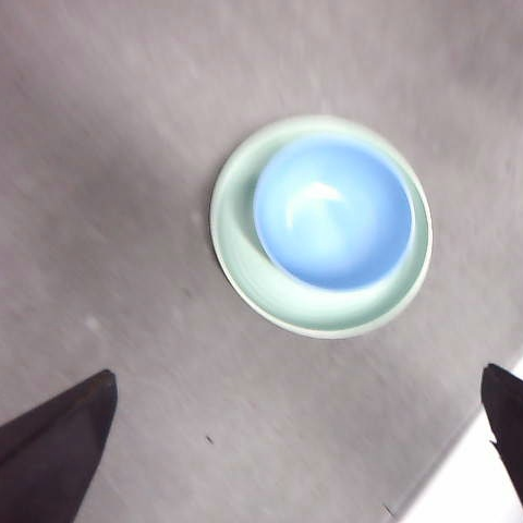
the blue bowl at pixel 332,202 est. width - 13.6 cm.
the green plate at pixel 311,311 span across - 21.0 cm.
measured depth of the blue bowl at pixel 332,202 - 47.3 cm.
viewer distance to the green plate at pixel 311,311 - 43.8 cm.
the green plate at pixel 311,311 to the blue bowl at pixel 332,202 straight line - 10.9 cm.
